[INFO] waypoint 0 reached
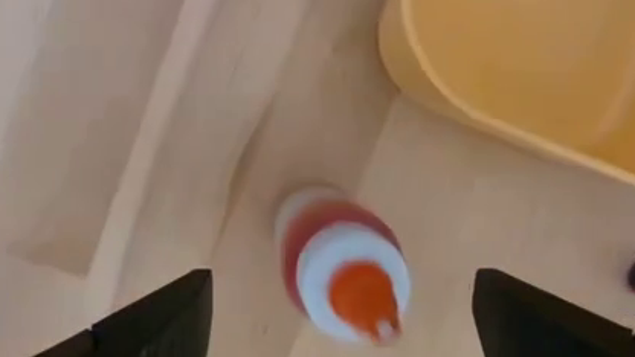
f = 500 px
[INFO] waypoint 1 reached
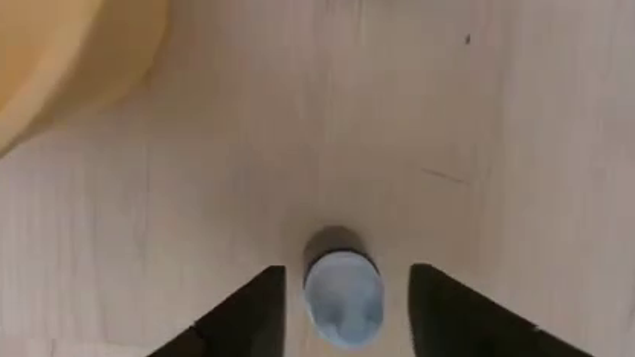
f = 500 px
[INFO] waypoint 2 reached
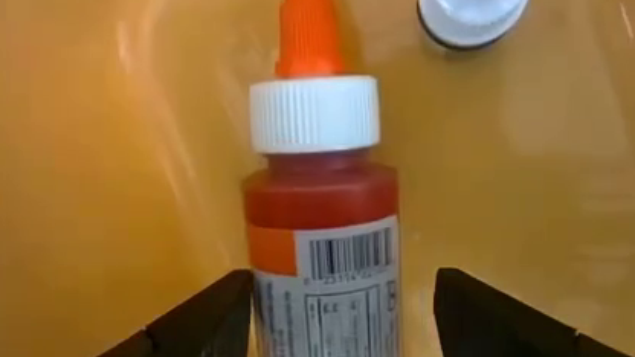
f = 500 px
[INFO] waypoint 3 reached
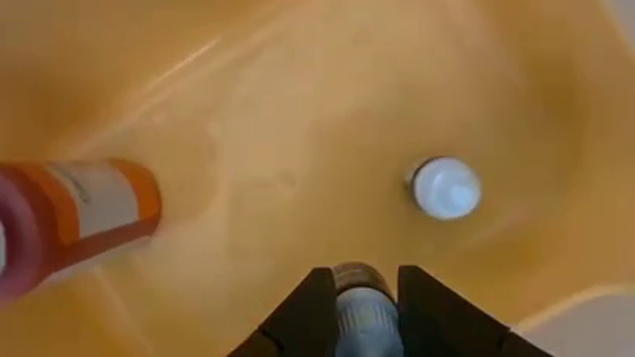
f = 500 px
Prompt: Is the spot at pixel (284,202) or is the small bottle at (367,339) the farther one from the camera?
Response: spot at pixel (284,202)

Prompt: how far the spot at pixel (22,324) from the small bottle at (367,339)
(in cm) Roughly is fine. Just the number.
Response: 12

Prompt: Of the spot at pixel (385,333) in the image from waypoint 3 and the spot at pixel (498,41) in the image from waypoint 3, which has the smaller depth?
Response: spot at pixel (385,333) in the image from waypoint 3

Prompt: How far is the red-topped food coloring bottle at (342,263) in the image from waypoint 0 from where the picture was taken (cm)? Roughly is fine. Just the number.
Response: 12

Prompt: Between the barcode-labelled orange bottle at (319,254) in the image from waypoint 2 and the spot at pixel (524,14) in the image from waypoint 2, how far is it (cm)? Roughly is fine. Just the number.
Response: 7

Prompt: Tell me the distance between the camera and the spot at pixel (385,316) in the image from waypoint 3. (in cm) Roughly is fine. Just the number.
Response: 9

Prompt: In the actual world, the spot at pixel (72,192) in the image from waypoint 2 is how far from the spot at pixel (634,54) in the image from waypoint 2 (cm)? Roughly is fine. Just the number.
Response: 12

